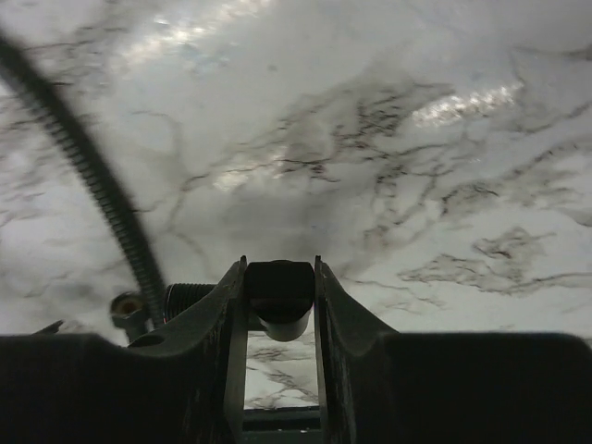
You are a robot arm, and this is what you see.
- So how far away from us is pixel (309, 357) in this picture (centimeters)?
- 24.9 cm
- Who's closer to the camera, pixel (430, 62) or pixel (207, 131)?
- pixel (430, 62)
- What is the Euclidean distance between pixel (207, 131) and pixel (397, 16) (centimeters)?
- 9.5 cm
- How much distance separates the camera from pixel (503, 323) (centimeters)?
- 20.7 cm
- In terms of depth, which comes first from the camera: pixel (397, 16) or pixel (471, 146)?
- pixel (397, 16)
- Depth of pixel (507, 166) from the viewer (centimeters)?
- 16.0 cm
